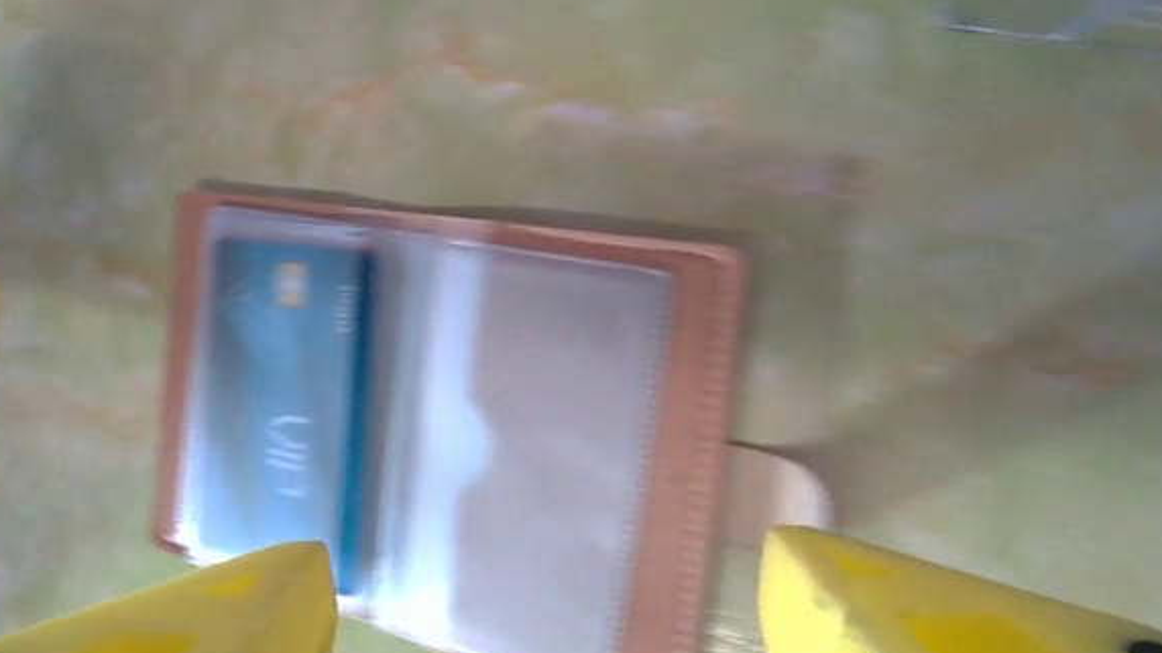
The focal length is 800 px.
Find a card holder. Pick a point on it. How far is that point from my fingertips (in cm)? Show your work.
Where the fingertips would meet: at (545, 571), depth ≈ 9.3 cm
Card holder: at (505, 468), depth ≈ 18.6 cm
Ahead = object depth − fingertip depth = 18.6 − 9.3 = 9.3 cm
Right of the fingertips ≈ -0.8 cm
Down from the fingertips ≈ 1.2 cm
Total distance = √(ahead² + right² + down²) = √(9.3² + (-0.8)² + 1.2²) = 9.4 cm
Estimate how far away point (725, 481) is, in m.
0.167
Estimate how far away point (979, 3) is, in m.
0.148
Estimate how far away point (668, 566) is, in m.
0.172
